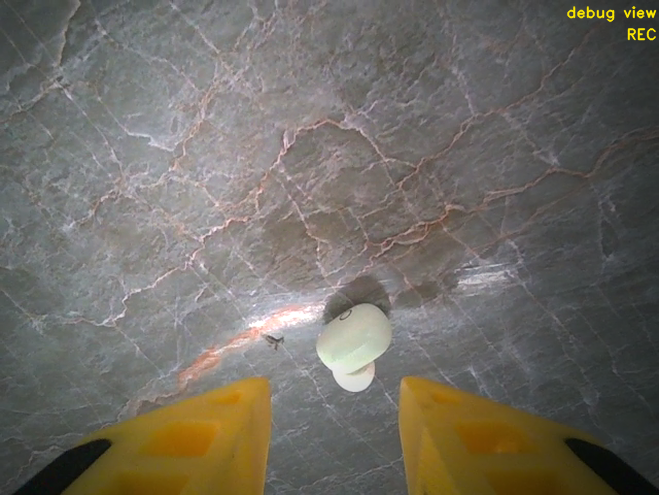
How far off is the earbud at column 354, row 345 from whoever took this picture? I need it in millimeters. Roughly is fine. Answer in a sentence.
The camera is 105 millimeters from the earbud at column 354, row 345.
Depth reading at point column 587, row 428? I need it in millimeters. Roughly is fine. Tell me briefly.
123 millimeters, roughly.
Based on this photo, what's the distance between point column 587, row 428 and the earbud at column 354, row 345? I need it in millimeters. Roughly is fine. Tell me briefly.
80 millimeters or so.
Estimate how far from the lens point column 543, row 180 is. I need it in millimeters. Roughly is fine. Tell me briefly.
Roughly 97 millimeters.
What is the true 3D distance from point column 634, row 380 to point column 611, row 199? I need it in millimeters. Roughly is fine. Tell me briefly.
Estimated: 56 millimeters.
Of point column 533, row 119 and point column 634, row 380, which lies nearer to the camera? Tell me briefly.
Should be point column 533, row 119.
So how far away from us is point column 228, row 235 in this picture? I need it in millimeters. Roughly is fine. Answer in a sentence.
The depth is 111 millimeters.
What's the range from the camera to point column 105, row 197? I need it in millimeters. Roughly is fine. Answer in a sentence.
It's about 110 millimeters away.
